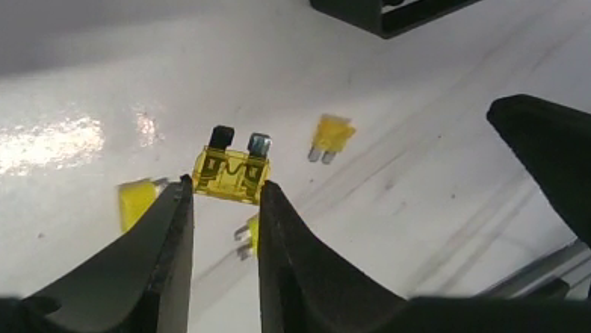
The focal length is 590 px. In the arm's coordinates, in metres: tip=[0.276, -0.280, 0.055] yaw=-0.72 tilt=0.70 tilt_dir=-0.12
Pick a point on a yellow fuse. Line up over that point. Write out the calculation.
Yellow fuse: pixel (232, 171)
Going straight down, the gripper lands at: (200, 188)
Offset right in the image: about 0.005 m
Offset up in the image: about 0.007 m
Image right, in the arm's axes = (cos(yaw), sin(yaw)) = (cos(-0.72), sin(-0.72)) = (0.752, -0.659)
Image up, in the arm's axes = (-sin(yaw), cos(yaw)) = (0.659, 0.752)
Move = offset right * image right + offset up * image up = 0.005 * (0.752, -0.659) + 0.007 * (0.659, 0.752) = (0.008, 0.002) m
New position = tip + move = (0.276, -0.280) + (0.008, 0.002) = (0.284, -0.278) m
Distance to move = sqrt(0.008^2 + 0.002^2) = 0.008 m
Lined up before moving (within 0.02 m)? 0.008 < 0.02, so yes
